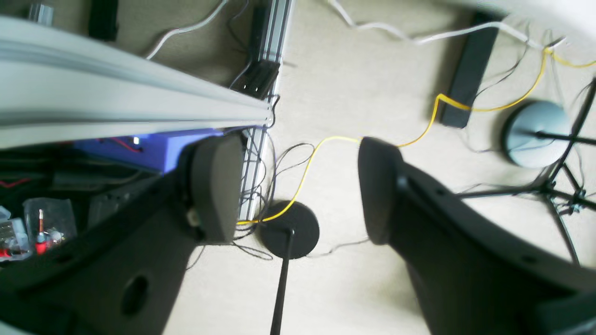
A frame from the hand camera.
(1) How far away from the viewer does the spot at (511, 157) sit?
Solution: roughly 846 mm
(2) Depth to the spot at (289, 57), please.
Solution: roughly 794 mm
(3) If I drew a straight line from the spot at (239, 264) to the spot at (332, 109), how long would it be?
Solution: roughly 658 mm
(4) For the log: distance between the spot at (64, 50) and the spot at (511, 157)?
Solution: roughly 1097 mm
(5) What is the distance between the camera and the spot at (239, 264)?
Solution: roughly 955 mm
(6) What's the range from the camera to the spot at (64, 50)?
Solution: roughly 139 mm
